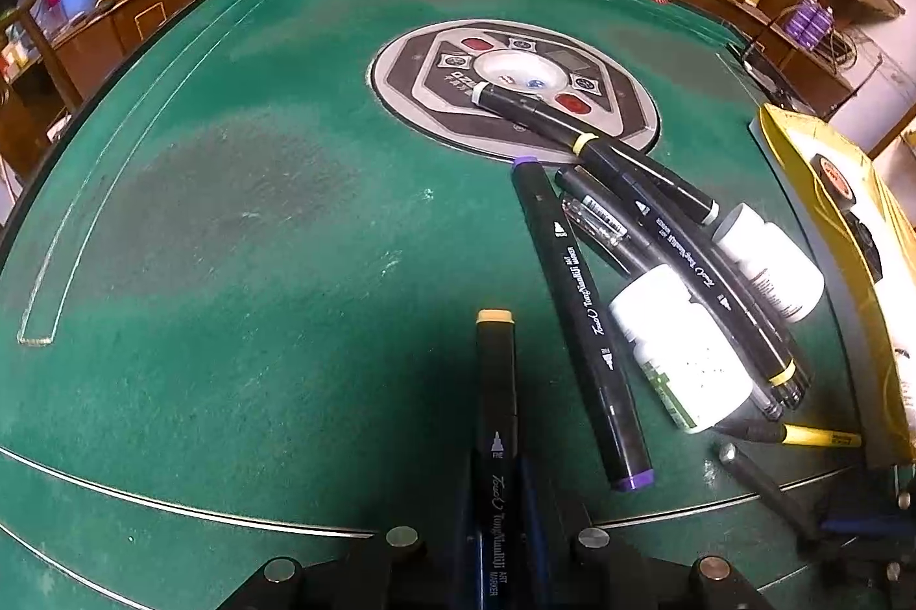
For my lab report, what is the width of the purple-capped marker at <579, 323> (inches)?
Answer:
0.7 inches.
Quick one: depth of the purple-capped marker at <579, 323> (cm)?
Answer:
14.2 centimeters.
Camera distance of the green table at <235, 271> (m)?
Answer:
0.141 meters.
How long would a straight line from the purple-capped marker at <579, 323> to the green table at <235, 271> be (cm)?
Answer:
14.2 centimeters.
